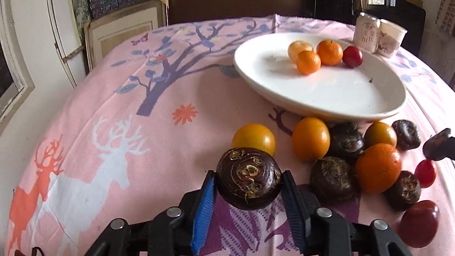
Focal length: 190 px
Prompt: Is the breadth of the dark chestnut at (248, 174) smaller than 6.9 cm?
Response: Yes

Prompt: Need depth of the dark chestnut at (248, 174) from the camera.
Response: 10.8 cm

